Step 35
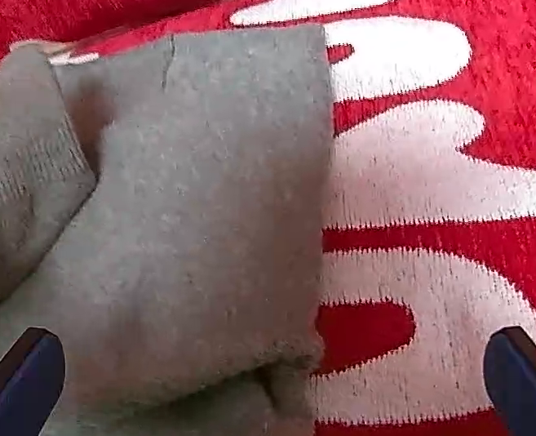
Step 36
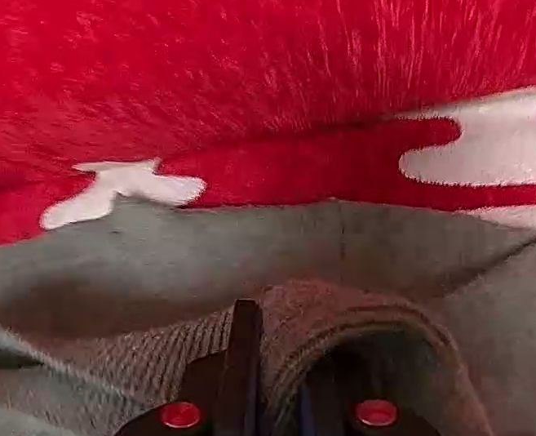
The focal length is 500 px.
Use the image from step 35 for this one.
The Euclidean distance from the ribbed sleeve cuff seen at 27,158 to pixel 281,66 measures 115 mm.
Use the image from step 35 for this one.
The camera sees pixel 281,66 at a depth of 211 mm.
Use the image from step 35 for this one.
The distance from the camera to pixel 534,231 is 151 mm.
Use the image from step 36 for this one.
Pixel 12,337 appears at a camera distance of 210 mm.
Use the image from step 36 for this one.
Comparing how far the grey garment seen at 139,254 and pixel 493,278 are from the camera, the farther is the grey garment seen at 139,254.
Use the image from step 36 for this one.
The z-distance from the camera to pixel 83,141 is 197 mm.
